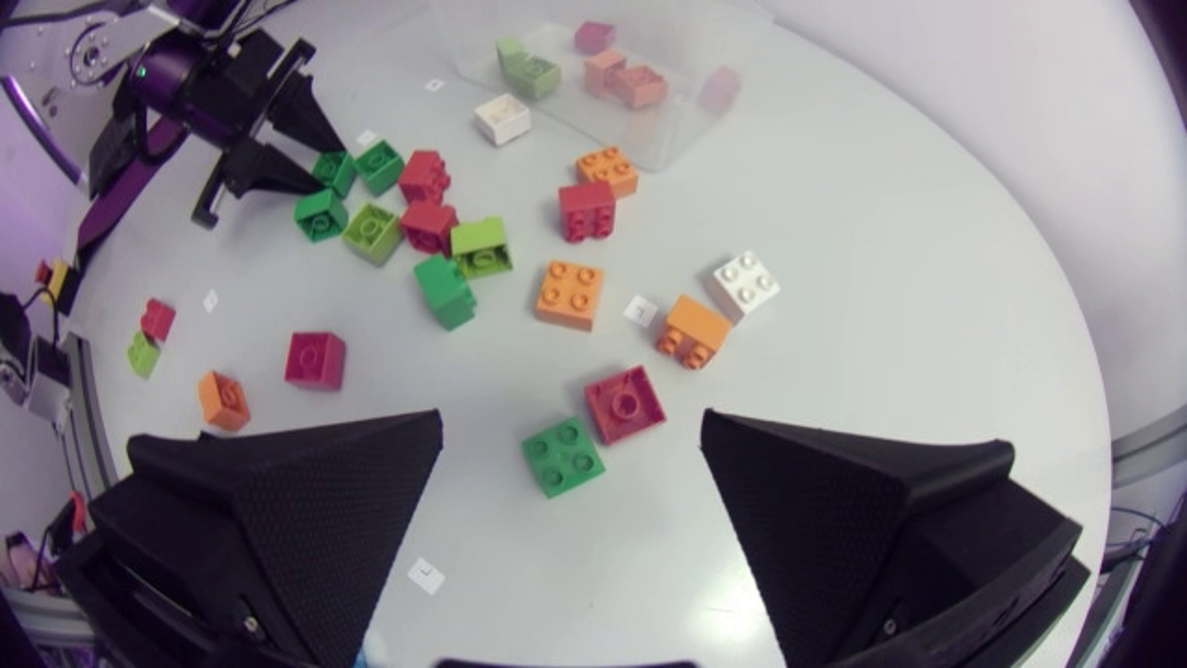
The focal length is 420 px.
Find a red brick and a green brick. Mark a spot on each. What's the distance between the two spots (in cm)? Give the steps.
Red brick: at (625, 403), depth ~ 21.1 cm
Green brick: at (561, 457), depth ~ 19.5 cm
Offset across the image ~ 4.0 cm
Depth offset = 21.1 - 19.5 = 1.6 cm
Straight-line distance = sqrt(offset across the image**2 + depth offset**2) = sqrt(4.0**2 + 1.6**2) = 4.3 cm
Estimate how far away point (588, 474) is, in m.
0.192
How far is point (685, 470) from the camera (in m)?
0.209
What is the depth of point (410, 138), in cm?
31.4
